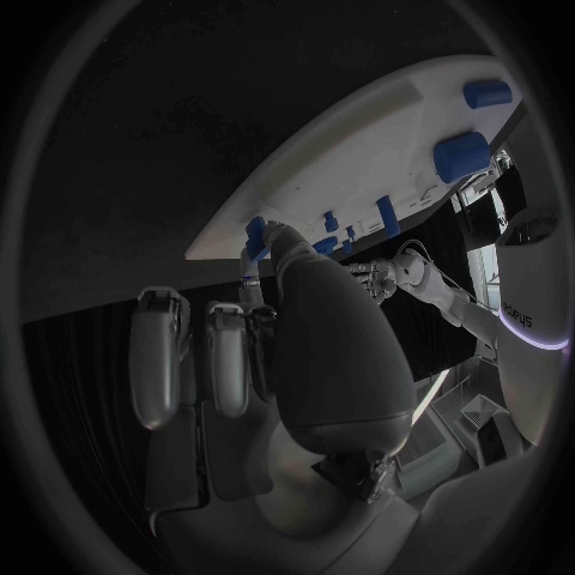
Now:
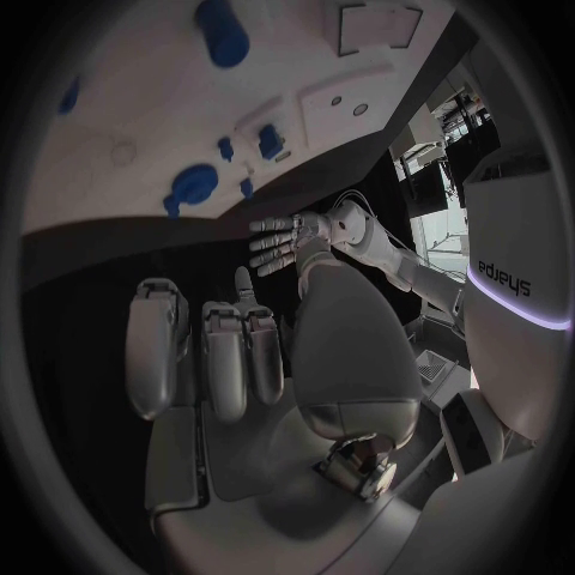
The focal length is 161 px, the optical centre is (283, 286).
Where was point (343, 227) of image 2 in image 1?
[407, 272]
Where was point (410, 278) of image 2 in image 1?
[461, 314]
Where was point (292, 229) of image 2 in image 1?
[370, 272]
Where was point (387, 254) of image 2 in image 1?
[441, 293]
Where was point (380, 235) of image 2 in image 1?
[435, 276]
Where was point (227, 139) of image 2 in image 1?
[351, 226]
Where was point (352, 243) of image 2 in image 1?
[413, 284]
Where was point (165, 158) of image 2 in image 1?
[319, 234]
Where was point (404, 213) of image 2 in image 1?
[461, 247]
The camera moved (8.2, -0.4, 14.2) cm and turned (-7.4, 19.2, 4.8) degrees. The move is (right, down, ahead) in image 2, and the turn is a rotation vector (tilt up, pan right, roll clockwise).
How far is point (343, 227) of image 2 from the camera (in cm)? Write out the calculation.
Match in image 1: (407, 272)
Lens distortion: too large to triangulate
Depth by eye ≈ 35.4 cm
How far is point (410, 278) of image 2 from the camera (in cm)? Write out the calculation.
Match in image 1: (461, 314)
Lens distortion: too large to triangulate
Depth by eye ≈ 44.2 cm
